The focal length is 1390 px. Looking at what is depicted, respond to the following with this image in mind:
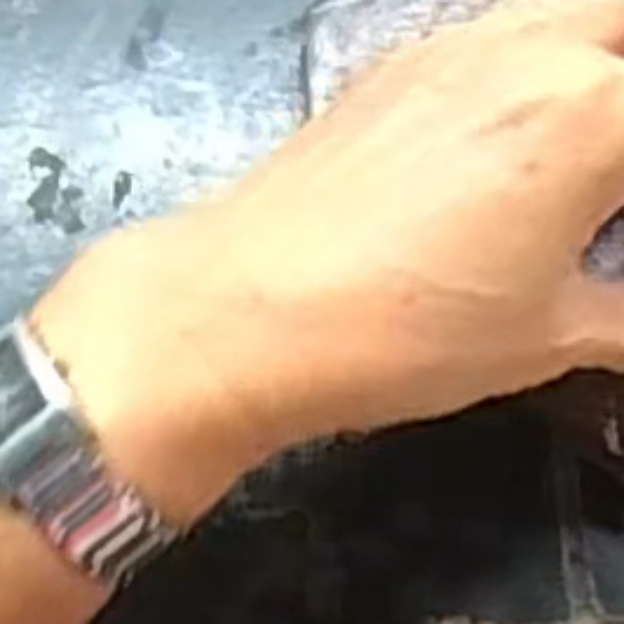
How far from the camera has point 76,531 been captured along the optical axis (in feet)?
0.818

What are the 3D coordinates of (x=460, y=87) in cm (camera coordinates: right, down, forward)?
(2.8, -4.3, 26.7)

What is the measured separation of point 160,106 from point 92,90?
19 millimetres

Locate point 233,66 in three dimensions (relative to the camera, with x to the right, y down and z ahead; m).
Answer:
(-0.021, -0.067, 0.376)

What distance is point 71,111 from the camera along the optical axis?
37.0 centimetres

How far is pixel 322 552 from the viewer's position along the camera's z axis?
339 millimetres

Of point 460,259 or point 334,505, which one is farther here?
point 334,505

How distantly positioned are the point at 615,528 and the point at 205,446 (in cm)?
13.4

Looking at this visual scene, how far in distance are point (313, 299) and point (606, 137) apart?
0.063 metres

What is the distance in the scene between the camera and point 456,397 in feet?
0.904

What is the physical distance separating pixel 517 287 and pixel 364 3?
0.413ft

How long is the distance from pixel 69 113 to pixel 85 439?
0.146m

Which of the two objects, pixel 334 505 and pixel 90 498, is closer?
pixel 90 498

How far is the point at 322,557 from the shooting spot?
33.8 cm

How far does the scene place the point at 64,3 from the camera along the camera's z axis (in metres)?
0.380

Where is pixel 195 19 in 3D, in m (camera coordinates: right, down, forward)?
(-0.032, -0.080, 0.381)

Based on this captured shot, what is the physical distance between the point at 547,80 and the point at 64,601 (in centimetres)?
13.4

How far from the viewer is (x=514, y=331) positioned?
10.62 inches

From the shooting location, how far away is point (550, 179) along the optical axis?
259mm

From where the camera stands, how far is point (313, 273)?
25.3 cm
